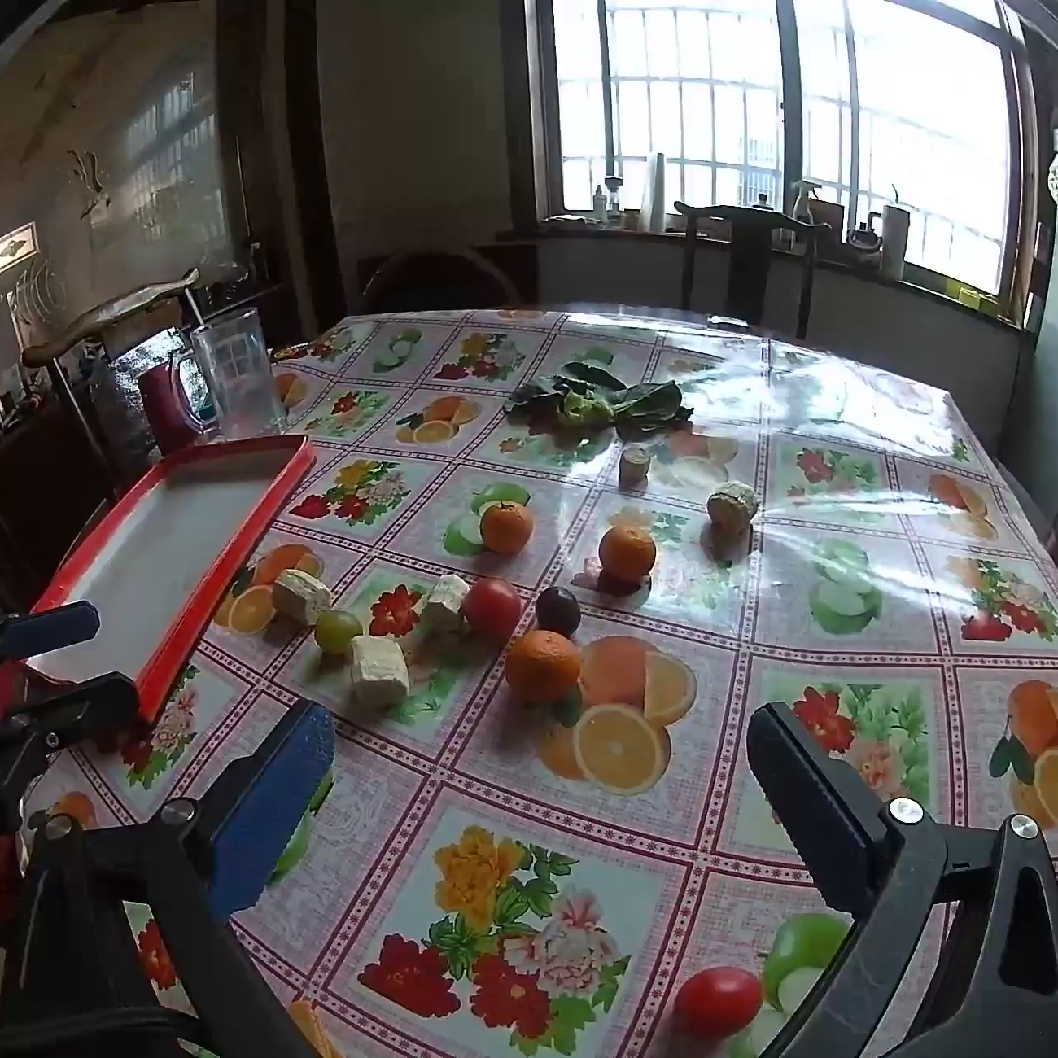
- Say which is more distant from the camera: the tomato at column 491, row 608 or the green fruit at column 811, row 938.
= tomato
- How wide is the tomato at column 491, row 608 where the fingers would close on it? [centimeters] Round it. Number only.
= 3
